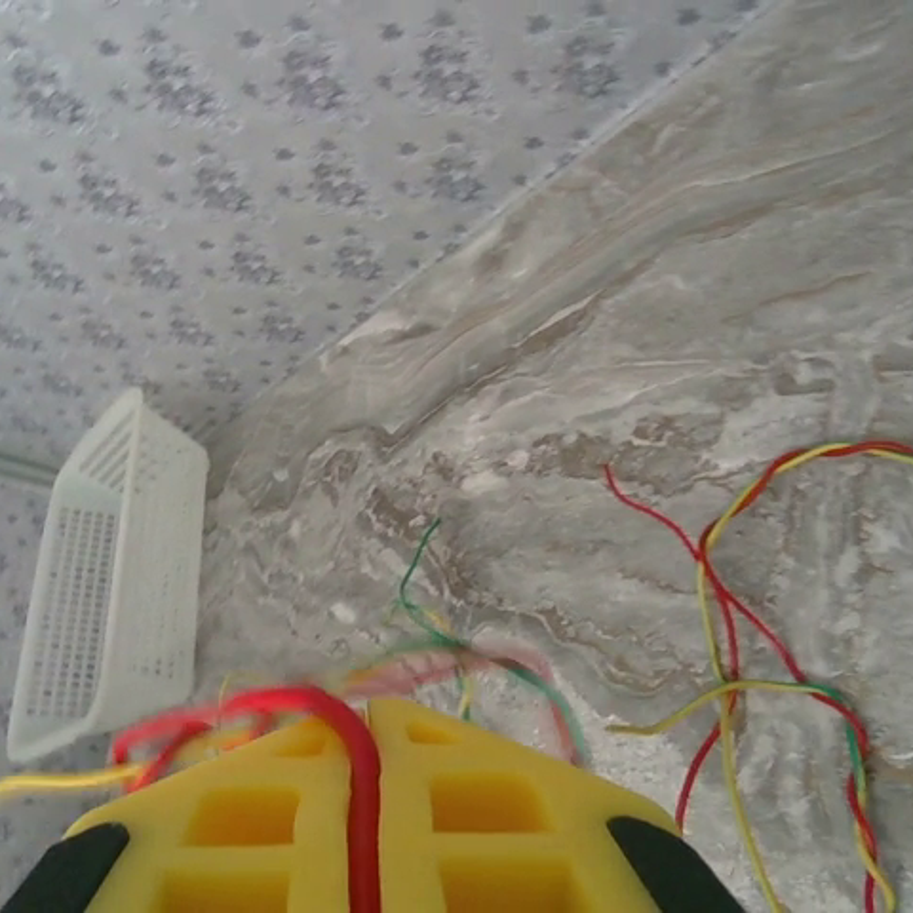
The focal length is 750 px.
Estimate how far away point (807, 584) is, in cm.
30.7
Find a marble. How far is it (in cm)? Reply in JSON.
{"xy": [729, 290], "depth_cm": 37.5}
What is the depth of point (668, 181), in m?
0.427
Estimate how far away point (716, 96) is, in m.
0.417
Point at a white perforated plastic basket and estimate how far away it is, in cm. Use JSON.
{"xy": [109, 645], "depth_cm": 62.9}
